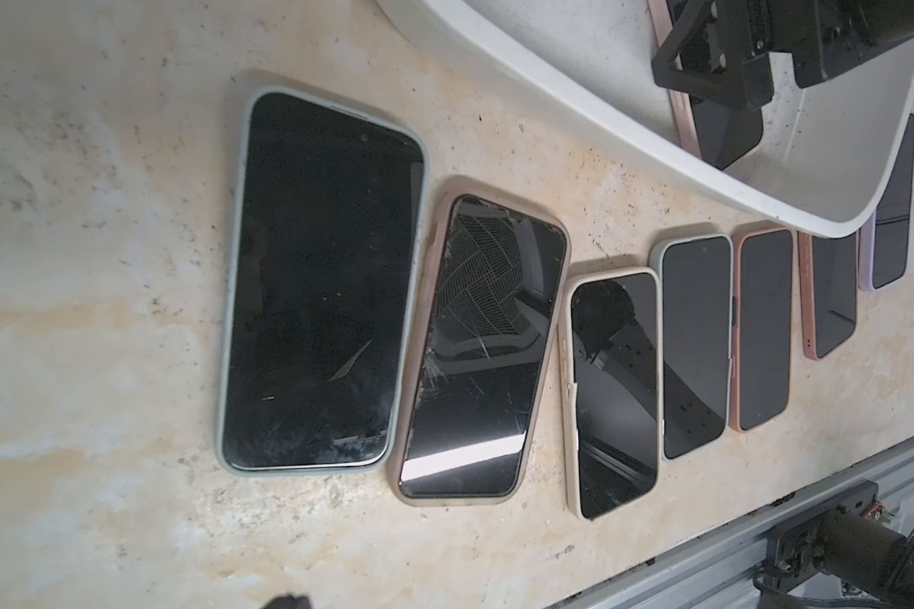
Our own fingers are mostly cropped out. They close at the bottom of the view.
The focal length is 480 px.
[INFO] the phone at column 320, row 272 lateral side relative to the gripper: Left
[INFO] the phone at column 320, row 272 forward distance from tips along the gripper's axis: 5.3 in
